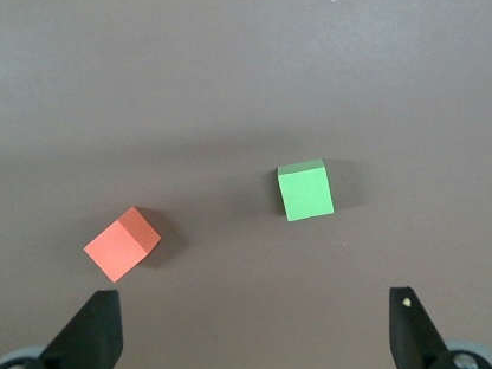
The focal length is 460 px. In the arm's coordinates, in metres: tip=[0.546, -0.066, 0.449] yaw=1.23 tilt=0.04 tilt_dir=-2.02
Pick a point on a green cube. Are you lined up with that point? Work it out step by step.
Green cube: at (303, 182)
Where the gripper would land: (290, 135)
Error right in the picture ≈ 0.017 m
Error up in the picture ≈ -0.051 m
Picture right, in the arm's axes = (cos(yaw), sin(yaw)) = (cos(1.23), sin(1.23)) = (0.334, 0.942)
Picture up, in the arm's axes = (-sin(yaw), cos(yaw)) = (-0.942, 0.334)
Move = error right × picture right + error up × picture up = 0.017 × (0.334, 0.942) + (-0.051) × (-0.942, 0.334) = (0.054, -0.001) m
Target = tip + move = (0.546, -0.066) + (0.054, -0.001) = (0.600, -0.067) m
Length of the move = √(0.054² + (-0.001)²) = 0.054 m
Lined up (within 0.02 m)? 0.054 ≥ 0.02, so no
